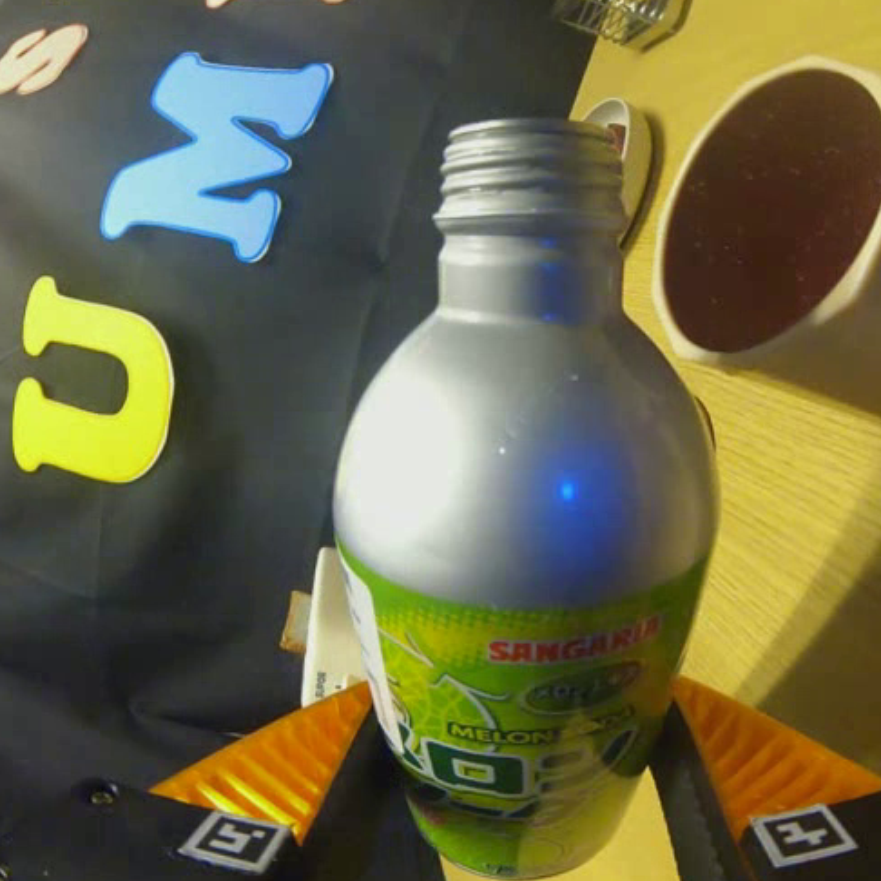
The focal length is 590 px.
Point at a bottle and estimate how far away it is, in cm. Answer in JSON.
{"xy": [526, 468], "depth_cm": 7.6}
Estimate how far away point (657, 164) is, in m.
0.384
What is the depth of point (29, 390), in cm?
66.9
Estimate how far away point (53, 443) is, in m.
0.696
